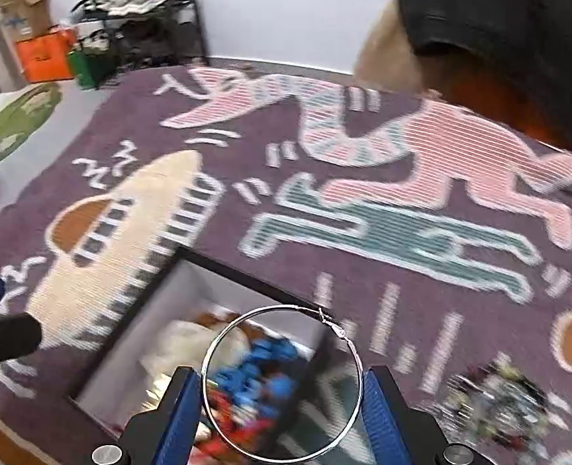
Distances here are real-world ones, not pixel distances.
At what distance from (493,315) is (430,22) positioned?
15.24 inches

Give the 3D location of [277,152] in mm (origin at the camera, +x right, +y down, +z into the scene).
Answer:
(-8, -75, 377)

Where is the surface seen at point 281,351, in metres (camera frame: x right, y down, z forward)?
(-0.003, 0.065, 0.216)

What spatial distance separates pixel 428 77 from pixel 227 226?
15.01 inches

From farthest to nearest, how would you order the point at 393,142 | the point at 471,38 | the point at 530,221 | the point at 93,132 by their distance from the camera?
1. the point at 471,38
2. the point at 93,132
3. the point at 393,142
4. the point at 530,221

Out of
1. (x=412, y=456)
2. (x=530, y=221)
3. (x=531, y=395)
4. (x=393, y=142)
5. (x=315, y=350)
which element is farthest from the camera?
(x=393, y=142)

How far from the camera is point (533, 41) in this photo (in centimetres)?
43.8

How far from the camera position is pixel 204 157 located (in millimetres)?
377

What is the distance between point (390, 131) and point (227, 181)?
0.534 feet

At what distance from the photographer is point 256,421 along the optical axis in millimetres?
196

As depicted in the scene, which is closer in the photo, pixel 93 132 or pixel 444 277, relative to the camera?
pixel 444 277

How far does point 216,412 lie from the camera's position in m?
0.200

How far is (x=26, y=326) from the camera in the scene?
144 mm

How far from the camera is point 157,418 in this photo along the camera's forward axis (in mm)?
90

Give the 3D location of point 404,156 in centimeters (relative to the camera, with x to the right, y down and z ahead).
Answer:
(11.0, -7.2, 36.4)

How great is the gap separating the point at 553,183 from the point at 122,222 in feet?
1.311

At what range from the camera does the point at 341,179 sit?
34.9 cm

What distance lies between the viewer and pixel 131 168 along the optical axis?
1.225ft

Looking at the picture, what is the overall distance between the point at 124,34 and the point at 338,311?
1864mm

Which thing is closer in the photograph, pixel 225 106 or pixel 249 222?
pixel 249 222

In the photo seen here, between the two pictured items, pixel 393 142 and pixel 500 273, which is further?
pixel 393 142

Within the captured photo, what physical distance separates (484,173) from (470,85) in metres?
0.259

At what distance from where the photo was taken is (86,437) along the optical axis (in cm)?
21.5
